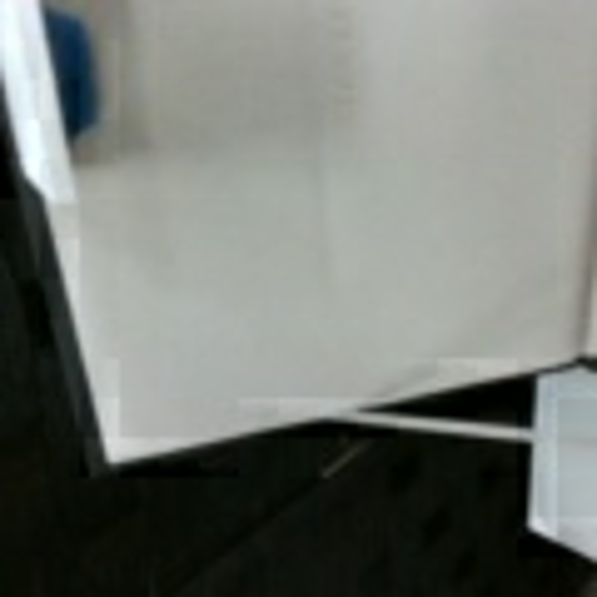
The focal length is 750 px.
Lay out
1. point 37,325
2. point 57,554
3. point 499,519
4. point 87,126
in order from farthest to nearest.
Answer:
point 499,519 > point 57,554 > point 37,325 > point 87,126

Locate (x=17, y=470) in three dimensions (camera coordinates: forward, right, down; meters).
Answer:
(0.321, -0.129, 0.062)

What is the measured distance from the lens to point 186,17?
0.658ft

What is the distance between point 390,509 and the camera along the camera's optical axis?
544 mm

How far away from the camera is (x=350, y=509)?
51.3 cm

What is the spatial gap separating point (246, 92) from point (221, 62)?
11mm

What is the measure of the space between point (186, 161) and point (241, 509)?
27.6 centimetres

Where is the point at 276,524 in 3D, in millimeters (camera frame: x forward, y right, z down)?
(467, -29, 125)

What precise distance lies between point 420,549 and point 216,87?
1.505 ft

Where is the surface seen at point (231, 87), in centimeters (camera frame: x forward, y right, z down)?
(21.2, -2.6, -6.6)

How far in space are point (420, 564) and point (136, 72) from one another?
48.6 centimetres

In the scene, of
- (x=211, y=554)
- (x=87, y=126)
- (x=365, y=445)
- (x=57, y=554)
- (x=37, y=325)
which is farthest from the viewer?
(x=365, y=445)

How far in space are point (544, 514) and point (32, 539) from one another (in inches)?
11.09

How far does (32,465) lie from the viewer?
322 mm

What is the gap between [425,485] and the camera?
563mm

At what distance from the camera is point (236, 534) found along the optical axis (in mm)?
446

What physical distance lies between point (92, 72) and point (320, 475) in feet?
1.09

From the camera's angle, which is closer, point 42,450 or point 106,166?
point 106,166

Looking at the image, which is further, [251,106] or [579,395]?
[579,395]

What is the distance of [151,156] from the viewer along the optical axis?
0.21m

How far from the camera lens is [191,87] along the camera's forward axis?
0.21 m

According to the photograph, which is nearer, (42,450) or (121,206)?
(121,206)

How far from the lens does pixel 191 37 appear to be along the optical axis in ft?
0.67
